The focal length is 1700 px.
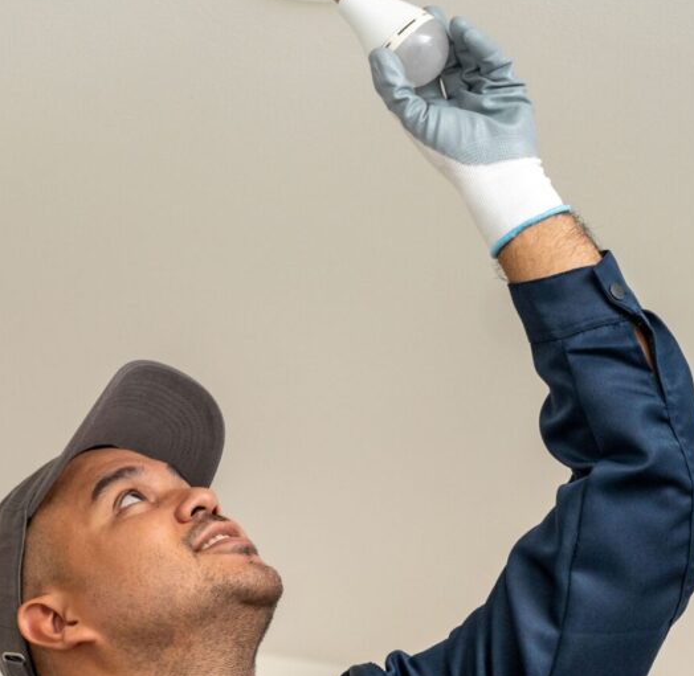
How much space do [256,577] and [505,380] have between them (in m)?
1.18

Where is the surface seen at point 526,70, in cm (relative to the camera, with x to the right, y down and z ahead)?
(20, -31, 199)

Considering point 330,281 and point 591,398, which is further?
point 330,281

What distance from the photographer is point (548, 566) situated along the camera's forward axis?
4.78 feet

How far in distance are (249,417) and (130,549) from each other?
43.1 inches

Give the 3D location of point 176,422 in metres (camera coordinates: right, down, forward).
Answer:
(-0.18, 0.09, 1.78)

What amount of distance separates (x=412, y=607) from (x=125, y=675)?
78.3 inches

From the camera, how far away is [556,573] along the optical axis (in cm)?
144

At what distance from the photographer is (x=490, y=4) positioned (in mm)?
1880

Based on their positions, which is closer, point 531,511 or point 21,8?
point 21,8

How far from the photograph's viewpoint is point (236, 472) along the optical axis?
2.92 metres

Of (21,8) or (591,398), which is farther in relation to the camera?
(21,8)

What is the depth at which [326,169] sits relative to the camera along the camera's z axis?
2142mm

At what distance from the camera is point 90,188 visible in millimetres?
2119

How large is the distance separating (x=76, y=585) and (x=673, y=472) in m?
0.61

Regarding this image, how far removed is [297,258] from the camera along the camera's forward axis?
2333mm

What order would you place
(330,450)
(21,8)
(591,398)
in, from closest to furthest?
(591,398) < (21,8) < (330,450)

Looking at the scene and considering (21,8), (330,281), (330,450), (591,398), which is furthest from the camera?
(330,450)

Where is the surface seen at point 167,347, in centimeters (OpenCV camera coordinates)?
(-27, 1, 252)

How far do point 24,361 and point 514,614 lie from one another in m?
1.26

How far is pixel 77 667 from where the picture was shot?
166 cm

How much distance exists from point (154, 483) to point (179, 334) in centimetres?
77

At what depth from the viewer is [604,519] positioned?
142cm
